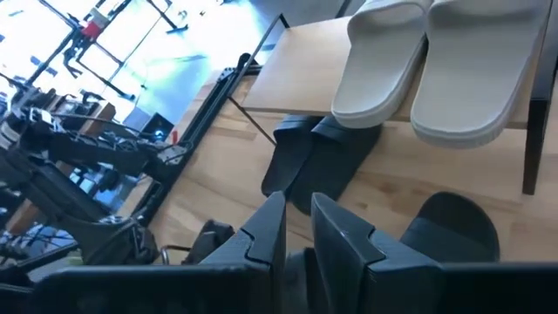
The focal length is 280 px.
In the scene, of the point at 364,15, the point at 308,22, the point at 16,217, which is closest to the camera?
the point at 364,15

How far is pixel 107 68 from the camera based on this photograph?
13.126 ft

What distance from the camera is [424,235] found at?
0.334 meters

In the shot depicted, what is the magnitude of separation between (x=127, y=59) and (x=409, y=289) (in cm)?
492.9

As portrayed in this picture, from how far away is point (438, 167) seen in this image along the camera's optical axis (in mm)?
420

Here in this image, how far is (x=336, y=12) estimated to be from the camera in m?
2.549

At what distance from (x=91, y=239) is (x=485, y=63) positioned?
19.56 inches

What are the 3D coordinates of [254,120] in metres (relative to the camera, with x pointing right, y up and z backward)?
(-0.059, 0.089, -0.689)

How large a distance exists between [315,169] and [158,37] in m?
4.795

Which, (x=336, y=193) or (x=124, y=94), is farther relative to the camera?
(x=124, y=94)

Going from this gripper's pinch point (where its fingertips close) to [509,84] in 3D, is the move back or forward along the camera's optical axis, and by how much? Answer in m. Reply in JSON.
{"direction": "forward", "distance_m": 0.135}

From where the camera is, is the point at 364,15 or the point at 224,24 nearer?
the point at 364,15

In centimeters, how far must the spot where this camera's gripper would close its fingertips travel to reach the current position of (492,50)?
28.2

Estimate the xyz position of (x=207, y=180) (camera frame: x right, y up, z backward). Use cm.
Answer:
(-17.8, -5.8, -70.8)

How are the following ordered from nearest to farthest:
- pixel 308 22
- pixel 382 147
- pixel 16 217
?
pixel 382 147, pixel 16 217, pixel 308 22

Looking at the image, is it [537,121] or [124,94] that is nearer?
[537,121]

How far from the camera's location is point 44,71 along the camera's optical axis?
3522 mm

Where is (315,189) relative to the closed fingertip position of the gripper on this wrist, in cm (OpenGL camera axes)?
(5.2, -3.6, -37.4)

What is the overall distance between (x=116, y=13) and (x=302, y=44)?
4573mm

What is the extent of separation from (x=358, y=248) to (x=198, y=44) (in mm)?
4349

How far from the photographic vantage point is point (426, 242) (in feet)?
1.077

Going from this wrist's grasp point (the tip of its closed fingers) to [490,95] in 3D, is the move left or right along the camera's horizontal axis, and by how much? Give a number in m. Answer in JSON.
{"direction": "right", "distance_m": 0.178}

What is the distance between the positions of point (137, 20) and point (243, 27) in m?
1.899

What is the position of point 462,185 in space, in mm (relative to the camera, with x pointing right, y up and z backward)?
(257, -39, -391)

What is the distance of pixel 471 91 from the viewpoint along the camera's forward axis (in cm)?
26.1

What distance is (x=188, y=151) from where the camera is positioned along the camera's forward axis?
811mm

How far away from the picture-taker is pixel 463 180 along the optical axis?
0.394 metres
